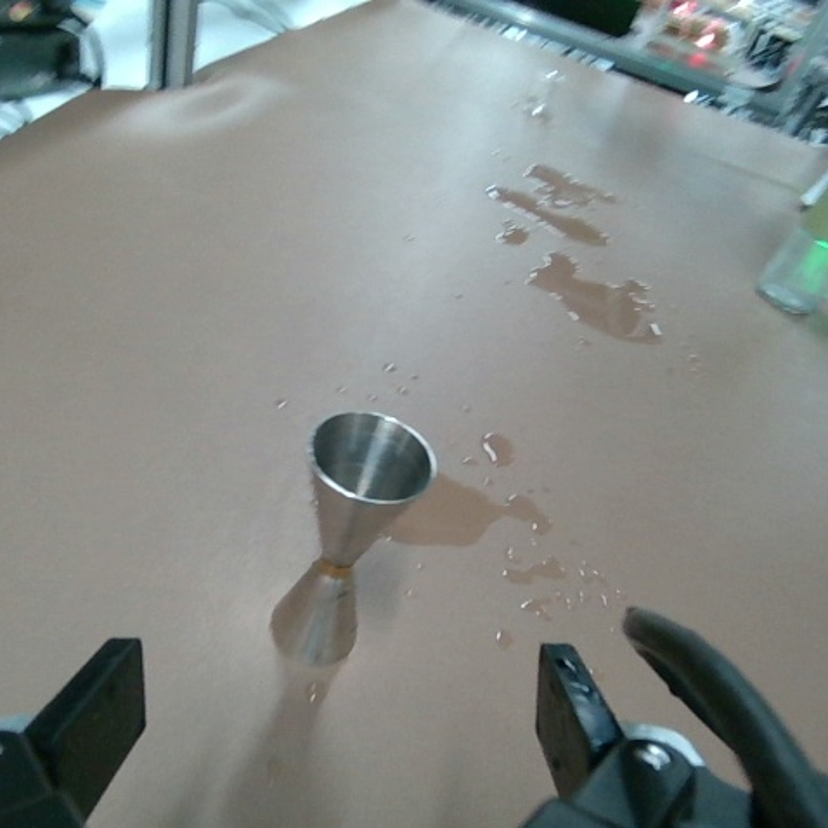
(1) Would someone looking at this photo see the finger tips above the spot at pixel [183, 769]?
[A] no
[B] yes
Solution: [B] yes
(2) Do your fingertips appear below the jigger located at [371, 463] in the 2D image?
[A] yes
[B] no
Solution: [A] yes
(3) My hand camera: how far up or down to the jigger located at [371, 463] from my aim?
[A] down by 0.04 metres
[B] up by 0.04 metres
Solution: [B] up by 0.04 metres
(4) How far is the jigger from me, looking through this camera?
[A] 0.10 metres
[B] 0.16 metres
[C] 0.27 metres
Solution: [C] 0.27 metres
